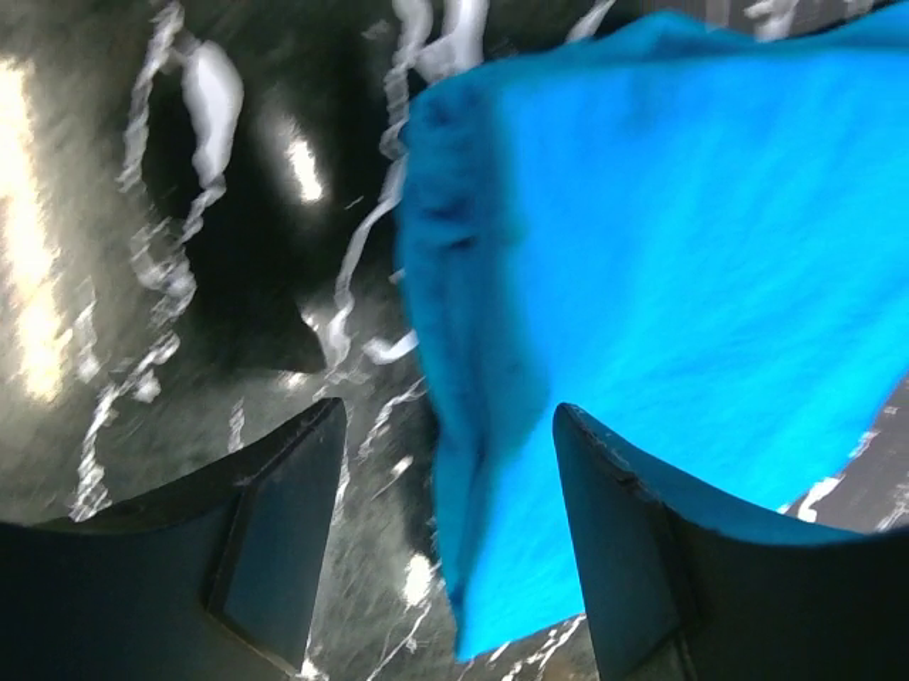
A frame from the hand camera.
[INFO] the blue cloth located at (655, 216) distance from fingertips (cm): 8
